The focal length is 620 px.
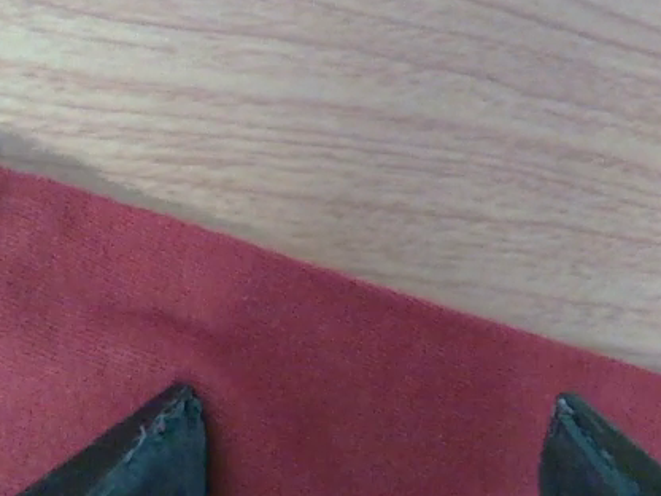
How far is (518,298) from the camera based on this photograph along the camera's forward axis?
0.107m

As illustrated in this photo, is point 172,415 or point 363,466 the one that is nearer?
point 172,415

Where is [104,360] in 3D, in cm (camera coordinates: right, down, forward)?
(-3.5, 1.7, 10.1)

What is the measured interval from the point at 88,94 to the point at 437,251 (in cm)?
6.3

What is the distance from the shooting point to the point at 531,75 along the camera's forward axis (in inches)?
4.26

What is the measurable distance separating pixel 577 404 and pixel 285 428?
4.5cm

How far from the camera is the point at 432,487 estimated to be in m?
0.105

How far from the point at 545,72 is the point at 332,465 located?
77 mm

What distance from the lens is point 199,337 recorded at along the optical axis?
10.2cm

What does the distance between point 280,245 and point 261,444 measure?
32mm

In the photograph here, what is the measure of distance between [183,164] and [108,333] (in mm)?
29

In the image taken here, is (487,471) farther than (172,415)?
Yes

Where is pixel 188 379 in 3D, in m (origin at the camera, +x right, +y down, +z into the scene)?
(-0.022, 0.021, 0.102)

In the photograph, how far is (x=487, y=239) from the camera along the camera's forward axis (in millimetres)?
107

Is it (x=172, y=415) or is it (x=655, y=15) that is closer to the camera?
(x=172, y=415)

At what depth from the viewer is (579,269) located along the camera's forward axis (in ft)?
0.356

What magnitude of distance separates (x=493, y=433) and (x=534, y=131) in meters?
0.053

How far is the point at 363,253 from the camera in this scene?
10.5cm

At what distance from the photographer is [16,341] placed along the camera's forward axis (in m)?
0.099

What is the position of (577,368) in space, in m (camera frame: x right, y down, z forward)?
(0.043, 0.021, 0.108)

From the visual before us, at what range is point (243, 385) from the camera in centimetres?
10.3
